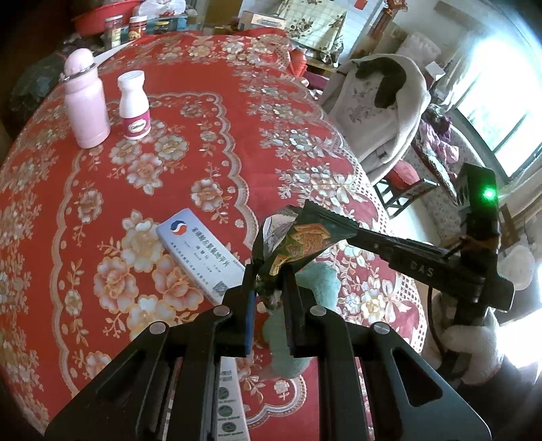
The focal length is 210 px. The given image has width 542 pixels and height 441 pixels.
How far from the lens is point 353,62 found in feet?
2.373

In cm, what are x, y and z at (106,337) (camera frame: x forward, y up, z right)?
(14.1, -12.0, -16.7)

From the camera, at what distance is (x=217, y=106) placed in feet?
1.202

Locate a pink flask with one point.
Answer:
[86,98]

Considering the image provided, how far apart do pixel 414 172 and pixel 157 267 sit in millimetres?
1774

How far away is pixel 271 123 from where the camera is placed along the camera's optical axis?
381 mm

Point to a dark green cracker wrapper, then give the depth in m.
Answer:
(301, 240), 0.112 m

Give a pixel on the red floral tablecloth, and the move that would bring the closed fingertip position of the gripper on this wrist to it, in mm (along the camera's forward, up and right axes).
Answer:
(210, 142), offset (178, 161, -92)

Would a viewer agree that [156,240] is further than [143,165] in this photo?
No

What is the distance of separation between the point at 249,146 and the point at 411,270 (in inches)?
11.61

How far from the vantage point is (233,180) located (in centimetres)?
28.4

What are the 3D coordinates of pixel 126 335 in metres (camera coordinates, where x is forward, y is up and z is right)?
(0.152, -0.115, -0.143)

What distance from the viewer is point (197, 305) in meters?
0.193

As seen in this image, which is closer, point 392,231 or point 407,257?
point 407,257

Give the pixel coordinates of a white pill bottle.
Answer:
(134, 105)

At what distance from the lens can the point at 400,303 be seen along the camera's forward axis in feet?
0.872

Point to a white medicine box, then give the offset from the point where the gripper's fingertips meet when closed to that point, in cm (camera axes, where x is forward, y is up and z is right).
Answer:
(203,254), offset (7.2, 0.2, -6.6)

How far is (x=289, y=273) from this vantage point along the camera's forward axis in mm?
105

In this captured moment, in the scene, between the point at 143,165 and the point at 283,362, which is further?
the point at 143,165

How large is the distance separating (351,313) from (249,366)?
0.470 ft

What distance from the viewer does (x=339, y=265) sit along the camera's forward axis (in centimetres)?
26.6

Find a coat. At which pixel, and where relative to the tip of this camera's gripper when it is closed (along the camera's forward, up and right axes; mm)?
[379,101], offset (479, 488, 419)

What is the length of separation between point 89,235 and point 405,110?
88.7 centimetres
